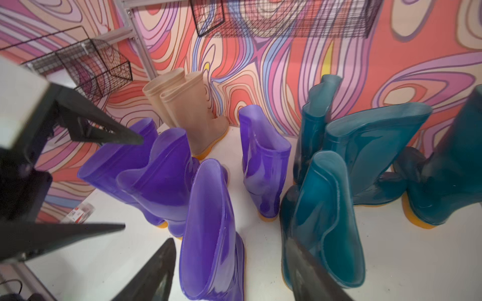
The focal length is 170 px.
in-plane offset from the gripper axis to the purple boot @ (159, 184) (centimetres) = left 13.8, down 10.6
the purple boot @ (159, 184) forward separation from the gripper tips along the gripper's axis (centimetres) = 19.2
